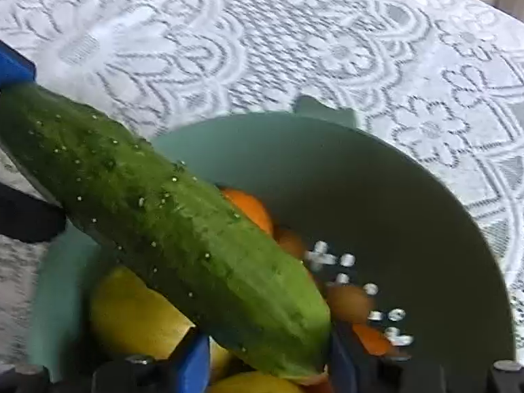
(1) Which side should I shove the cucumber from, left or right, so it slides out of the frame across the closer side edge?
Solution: Right.
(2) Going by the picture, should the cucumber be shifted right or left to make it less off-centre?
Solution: Right.
